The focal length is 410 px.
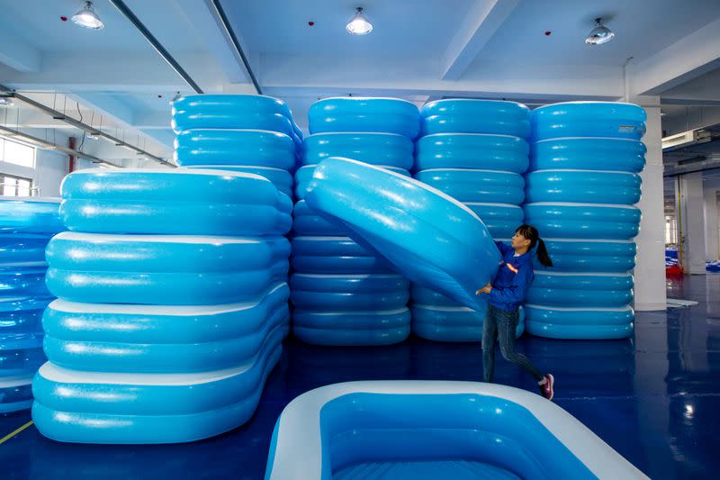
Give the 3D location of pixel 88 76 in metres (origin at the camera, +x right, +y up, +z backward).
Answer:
(-3.90, 2.36, -5.94)

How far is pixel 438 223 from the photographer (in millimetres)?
1623

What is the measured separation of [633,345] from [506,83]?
12.7 ft

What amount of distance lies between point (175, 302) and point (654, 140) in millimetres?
6487

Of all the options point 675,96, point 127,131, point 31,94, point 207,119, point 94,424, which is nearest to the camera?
point 94,424

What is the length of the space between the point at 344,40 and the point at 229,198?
4167mm

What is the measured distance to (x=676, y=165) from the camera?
38.4 ft

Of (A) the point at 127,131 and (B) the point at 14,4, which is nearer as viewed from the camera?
(B) the point at 14,4

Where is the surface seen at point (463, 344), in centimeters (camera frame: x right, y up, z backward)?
(89, -90, -356)

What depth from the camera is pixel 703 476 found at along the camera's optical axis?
1.62m

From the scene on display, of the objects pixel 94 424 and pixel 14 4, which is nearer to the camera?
pixel 94 424

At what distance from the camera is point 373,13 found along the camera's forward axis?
4684 millimetres

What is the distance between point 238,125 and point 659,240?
5574mm

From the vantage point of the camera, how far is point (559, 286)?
12.4ft

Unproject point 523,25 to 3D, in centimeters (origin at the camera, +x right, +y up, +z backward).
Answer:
(188, 247, -476)

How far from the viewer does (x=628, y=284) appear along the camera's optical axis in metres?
3.85

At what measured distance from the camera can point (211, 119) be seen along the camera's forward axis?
326cm

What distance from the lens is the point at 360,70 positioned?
18.9 feet

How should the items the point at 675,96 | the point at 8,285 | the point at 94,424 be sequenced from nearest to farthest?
1. the point at 94,424
2. the point at 8,285
3. the point at 675,96

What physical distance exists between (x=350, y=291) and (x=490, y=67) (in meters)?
4.18

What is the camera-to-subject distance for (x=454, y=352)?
3.29m

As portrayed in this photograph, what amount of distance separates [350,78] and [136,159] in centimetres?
1110

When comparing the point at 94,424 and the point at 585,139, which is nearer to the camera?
the point at 94,424
